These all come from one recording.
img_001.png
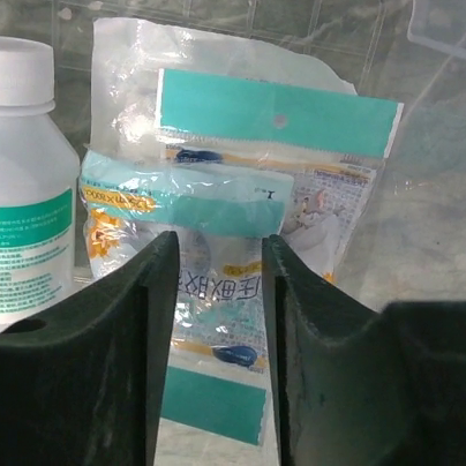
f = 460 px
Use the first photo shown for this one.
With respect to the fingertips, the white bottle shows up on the left side of the frame.
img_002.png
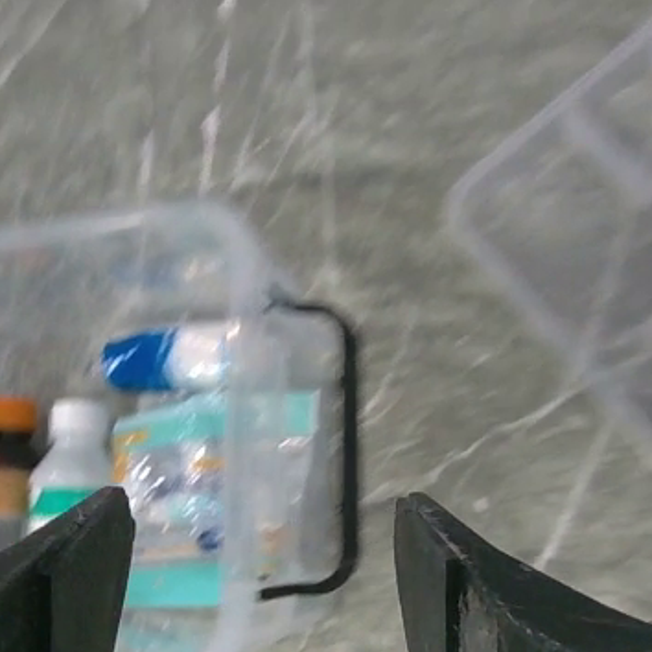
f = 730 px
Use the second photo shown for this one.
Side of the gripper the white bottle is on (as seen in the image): left
